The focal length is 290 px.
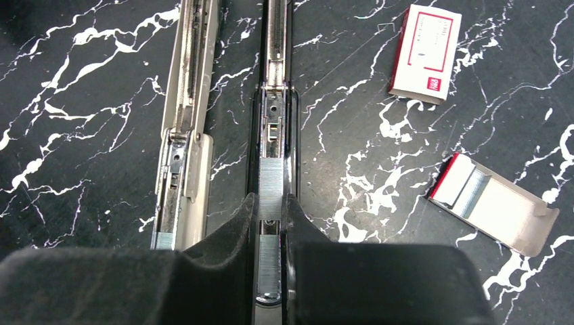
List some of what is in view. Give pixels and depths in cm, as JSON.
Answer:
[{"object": "opened stapler", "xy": [274, 101], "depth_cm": 19.7}]

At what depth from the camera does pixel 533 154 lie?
21.3cm

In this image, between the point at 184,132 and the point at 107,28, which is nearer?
the point at 184,132

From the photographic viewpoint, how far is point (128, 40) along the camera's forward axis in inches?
9.24

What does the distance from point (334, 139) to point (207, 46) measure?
114mm

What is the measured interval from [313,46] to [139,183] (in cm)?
17.0

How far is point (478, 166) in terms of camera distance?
0.669ft

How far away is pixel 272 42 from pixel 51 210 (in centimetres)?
20.9

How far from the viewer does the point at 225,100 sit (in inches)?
8.90

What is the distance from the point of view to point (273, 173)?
0.15 meters

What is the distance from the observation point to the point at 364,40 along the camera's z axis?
0.23 meters

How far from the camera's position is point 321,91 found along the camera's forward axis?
224mm

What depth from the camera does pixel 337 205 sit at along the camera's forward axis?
21.4 centimetres

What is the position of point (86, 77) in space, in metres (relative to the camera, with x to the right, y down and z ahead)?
(-0.161, -0.070, 0.232)

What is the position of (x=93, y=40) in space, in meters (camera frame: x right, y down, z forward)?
(-0.158, -0.101, 0.236)

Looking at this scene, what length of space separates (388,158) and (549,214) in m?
0.11

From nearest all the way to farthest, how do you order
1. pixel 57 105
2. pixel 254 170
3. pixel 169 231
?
pixel 169 231, pixel 254 170, pixel 57 105

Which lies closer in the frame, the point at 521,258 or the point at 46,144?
the point at 521,258
